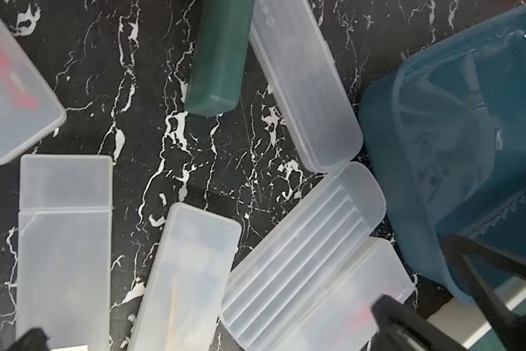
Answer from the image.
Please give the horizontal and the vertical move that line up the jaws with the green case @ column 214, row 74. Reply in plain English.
Shift it 2 millimetres to the right and 15 millimetres up.
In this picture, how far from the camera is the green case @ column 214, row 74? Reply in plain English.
Roughly 280 millimetres from the viewpoint.
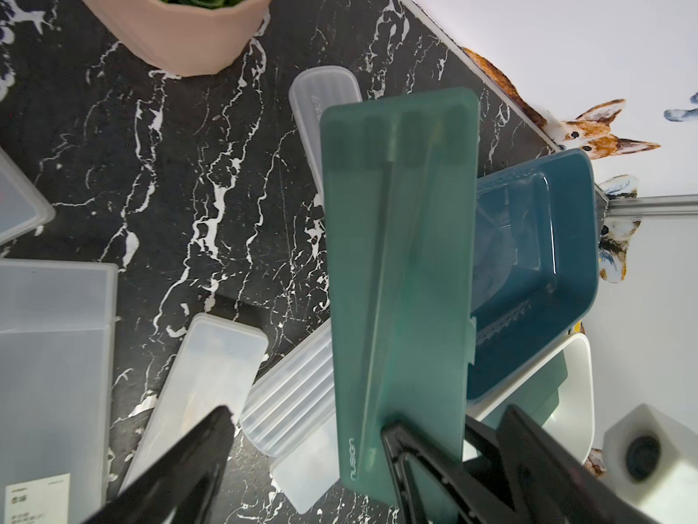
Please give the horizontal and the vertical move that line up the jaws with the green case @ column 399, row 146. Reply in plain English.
Shift it 12 millimetres to the right and 72 millimetres up.
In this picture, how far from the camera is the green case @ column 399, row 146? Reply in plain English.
Roughly 112 millimetres from the viewpoint.
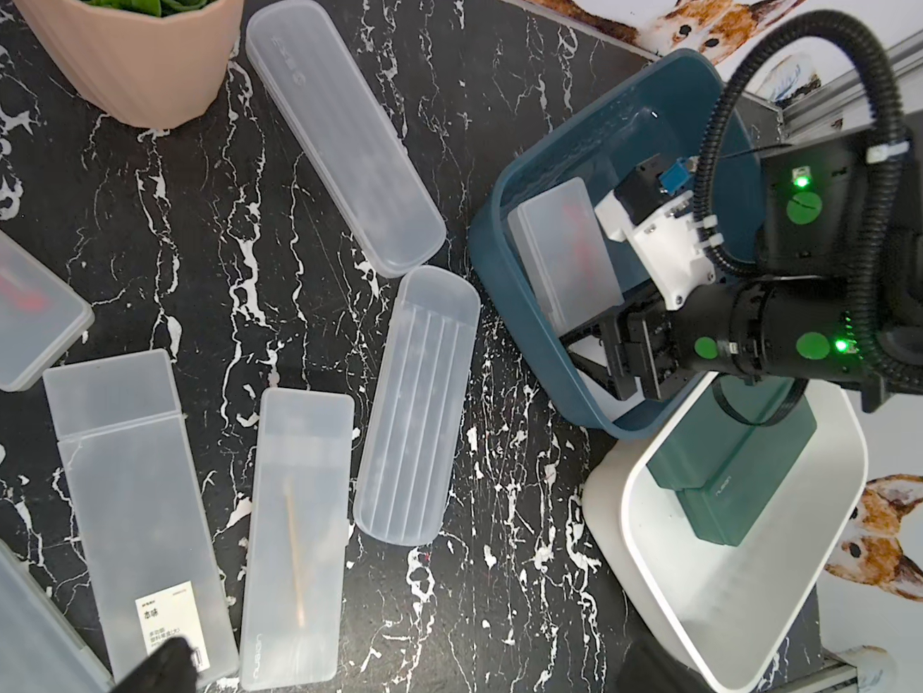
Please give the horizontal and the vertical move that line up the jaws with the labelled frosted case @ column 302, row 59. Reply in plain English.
Shift it 86 millimetres to the left and 140 millimetres up.
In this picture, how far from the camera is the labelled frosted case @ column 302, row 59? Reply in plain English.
Roughly 377 millimetres from the viewpoint.
